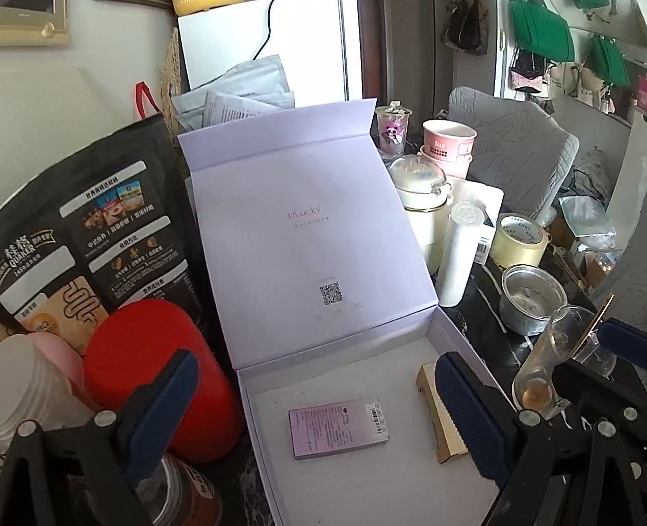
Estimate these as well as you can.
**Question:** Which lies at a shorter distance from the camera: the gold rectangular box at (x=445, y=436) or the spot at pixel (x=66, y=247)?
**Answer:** The spot at pixel (x=66, y=247).

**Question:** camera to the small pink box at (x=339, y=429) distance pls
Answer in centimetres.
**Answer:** 26.5 centimetres.

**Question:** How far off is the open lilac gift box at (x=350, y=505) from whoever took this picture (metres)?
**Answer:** 0.218 metres.

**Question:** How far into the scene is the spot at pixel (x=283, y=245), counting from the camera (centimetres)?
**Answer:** 31.4 centimetres.

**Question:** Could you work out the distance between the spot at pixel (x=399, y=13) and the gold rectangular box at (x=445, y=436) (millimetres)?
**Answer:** 3640 millimetres.

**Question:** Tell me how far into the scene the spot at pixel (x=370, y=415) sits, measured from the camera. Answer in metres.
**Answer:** 0.273 metres.

